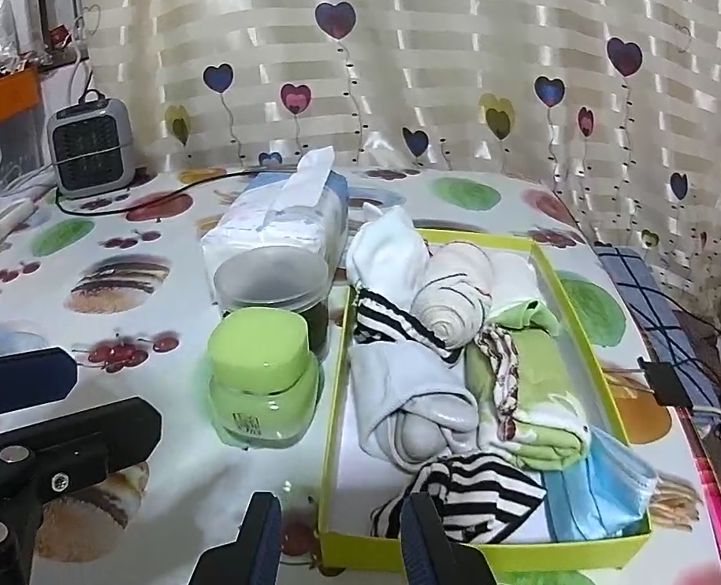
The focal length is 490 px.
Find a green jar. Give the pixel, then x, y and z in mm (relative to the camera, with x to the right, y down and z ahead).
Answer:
(262,377), at (-46, 39, 220)

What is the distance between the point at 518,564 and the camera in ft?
0.58

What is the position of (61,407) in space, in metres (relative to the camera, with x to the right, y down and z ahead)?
(-0.196, 0.068, 0.268)

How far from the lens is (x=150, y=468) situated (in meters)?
0.23

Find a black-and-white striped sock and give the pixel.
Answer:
(478, 492)

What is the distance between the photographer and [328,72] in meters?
0.71

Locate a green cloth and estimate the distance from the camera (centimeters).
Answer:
(537, 393), 22.2 centimeters

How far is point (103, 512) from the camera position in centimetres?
20.6

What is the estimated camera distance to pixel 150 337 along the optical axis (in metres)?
0.33

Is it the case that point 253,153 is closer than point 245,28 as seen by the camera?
No

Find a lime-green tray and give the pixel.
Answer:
(498, 555)

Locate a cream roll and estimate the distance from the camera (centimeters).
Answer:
(455, 302), 27.9 centimeters

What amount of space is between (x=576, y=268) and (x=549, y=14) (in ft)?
1.41

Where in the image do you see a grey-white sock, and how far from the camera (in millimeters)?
[411, 409], 223 millimeters

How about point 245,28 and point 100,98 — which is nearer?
point 100,98

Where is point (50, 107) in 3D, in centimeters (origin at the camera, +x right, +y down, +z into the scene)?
(-58.4, -39.4, 76.0)

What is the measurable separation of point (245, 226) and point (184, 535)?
0.681 feet

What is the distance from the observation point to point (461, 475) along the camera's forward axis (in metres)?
0.19

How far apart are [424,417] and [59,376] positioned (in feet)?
0.52

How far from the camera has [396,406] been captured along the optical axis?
0.22 metres

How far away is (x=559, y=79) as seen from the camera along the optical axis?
62.7 centimetres

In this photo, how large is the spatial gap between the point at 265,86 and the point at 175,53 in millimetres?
158

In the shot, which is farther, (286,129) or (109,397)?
(286,129)
